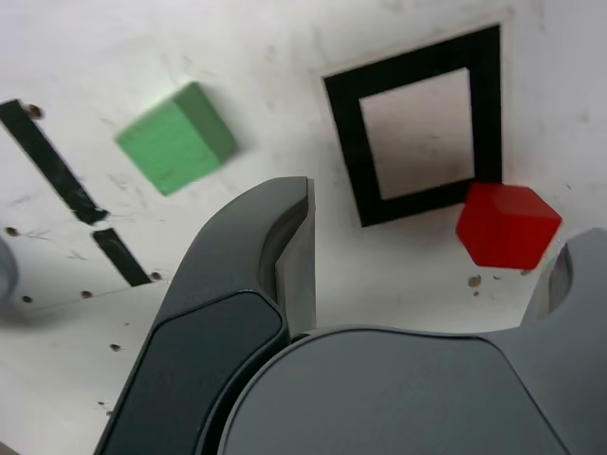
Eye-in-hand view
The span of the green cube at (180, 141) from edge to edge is 5.4 cm.
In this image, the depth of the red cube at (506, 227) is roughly 21.4 cm.
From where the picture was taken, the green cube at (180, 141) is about 18.8 cm away.
